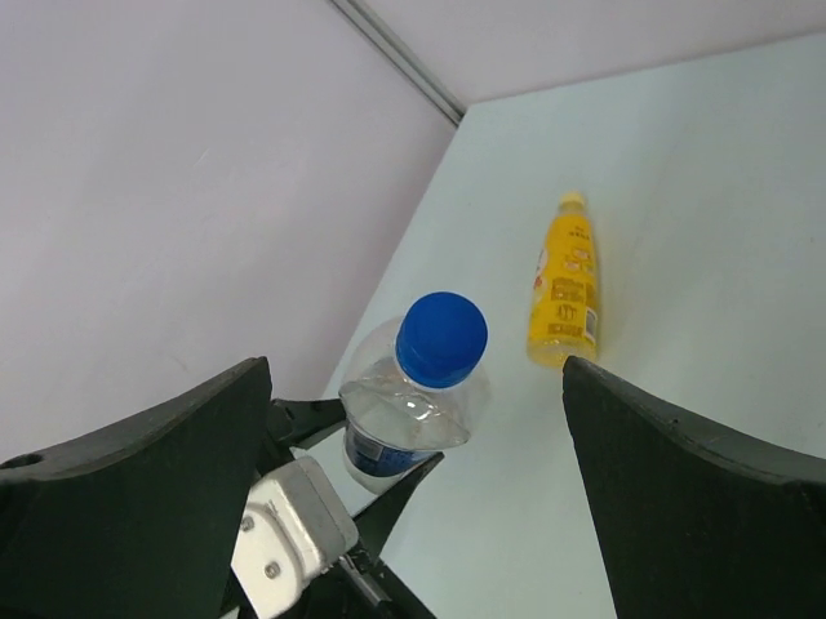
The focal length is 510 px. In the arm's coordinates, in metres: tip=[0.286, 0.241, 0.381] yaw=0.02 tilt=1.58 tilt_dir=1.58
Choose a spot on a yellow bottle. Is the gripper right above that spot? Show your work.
Yellow bottle: pixel (565, 284)
Spot straight below the gripper: (772, 575)
Gap right in the image: about -0.062 m
Gap up in the image: about 0.268 m
Image right, in the arm's axes = (cos(yaw), sin(yaw)) = (cos(0.02), sin(0.02)) = (1.000, 0.020)
Image up, in the arm's axes = (-sin(yaw), cos(yaw)) = (-0.020, 1.000)
Move = gap right * image right + gap up * image up = -0.062 * (1.000, 0.020) + 0.268 * (-0.020, 1.000) = (-0.067, 0.267) m
Goal = tip + move = (0.286, 0.241) + (-0.067, 0.267) = (0.219, 0.508) m
Length of the move = sqrt((-0.067)^2 + 0.267^2) = 0.275 m
Lined up (within 0.02 m)? 0.275 >= 0.02, so no
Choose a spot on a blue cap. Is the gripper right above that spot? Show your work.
Blue cap: pixel (443, 332)
Spot straight below the gripper: (772, 575)
Gap right in the image: about -0.001 m
Gap up in the image: about 0.023 m
Image right, in the arm's axes = (cos(yaw), sin(yaw)) = (cos(0.02), sin(0.02)) = (1.000, 0.020)
Image up, in the arm's axes = (-sin(yaw), cos(yaw)) = (-0.020, 1.000)
Move = gap right * image right + gap up * image up = -0.001 * (1.000, 0.020) + 0.023 * (-0.020, 1.000) = (-0.001, 0.023) m
Goal = tip + move = (0.286, 0.241) + (-0.001, 0.023) = (0.285, 0.264) m
Length of the move = sqrt((-0.001)^2 + 0.023^2) = 0.023 m
Lined up (within 0.02 m)? 0.023 >= 0.02, so no
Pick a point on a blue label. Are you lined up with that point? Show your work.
Blue label: pixel (374, 458)
Spot straight below the gripper: (772, 575)
Gap right in the image: about -0.108 m
Gap up in the image: about 0.032 m
Image right, in the arm's axes = (cos(yaw), sin(yaw)) = (cos(0.02), sin(0.02)) = (1.000, 0.020)
Image up, in the arm's axes = (-sin(yaw), cos(yaw)) = (-0.020, 1.000)
Move = gap right * image right + gap up * image up = -0.108 * (1.000, 0.020) + 0.032 * (-0.020, 1.000) = (-0.109, 0.030) m
Goal = tip + move = (0.286, 0.241) + (-0.109, 0.030) = (0.177, 0.271) m
Length of the move = sqrt((-0.109)^2 + 0.030^2) = 0.113 m
Lined up (within 0.02 m)? 0.113 >= 0.02, so no
